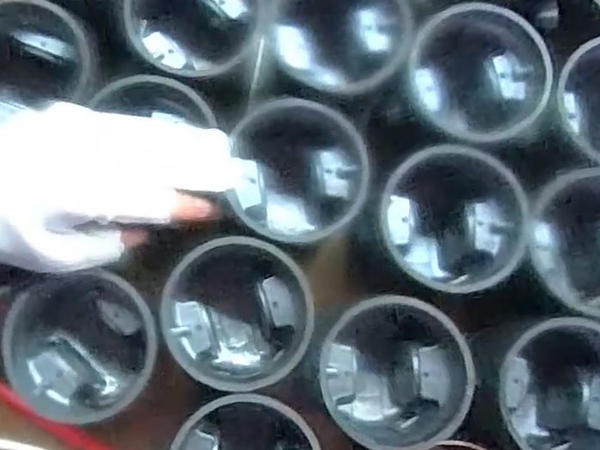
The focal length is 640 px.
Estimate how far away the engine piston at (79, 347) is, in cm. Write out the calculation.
Opposite edges: (0, 347), (158, 347)
Actual size ≈ 10.1 cm
Size in the image = 158 − 0 = 158 px
Distance = focal length × actual size ÷ size in the image = 640 × 10.1 ÷ 158 = 40.9 cm
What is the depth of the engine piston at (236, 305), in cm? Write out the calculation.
Opposite edges: (159, 314), (314, 314)
Actual size ≈ 10.1 cm
Size in the image = 314 − 159 = 155 px
Distance = focal length × actual size ÷ size in the image = 640 × 10.1 ÷ 155 = 41.7 cm
